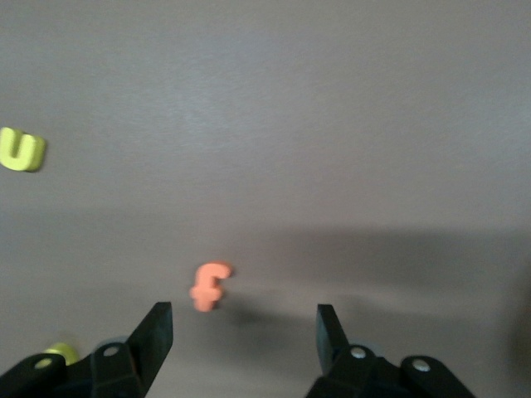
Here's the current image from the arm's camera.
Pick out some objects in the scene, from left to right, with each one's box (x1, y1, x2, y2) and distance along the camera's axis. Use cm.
- yellow plastic piece: [0, 127, 46, 172], 20.1 cm
- yellow plastic piece: [44, 342, 80, 366], 21.1 cm

